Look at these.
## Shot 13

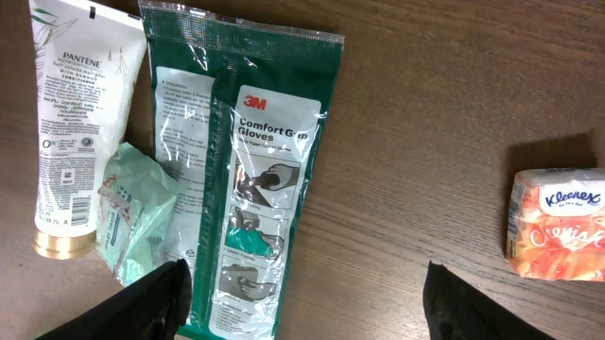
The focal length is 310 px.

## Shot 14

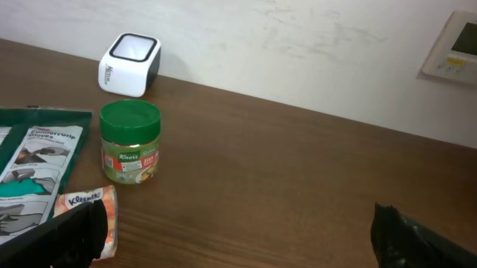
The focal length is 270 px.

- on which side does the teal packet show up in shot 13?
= left
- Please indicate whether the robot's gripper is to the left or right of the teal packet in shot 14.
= right
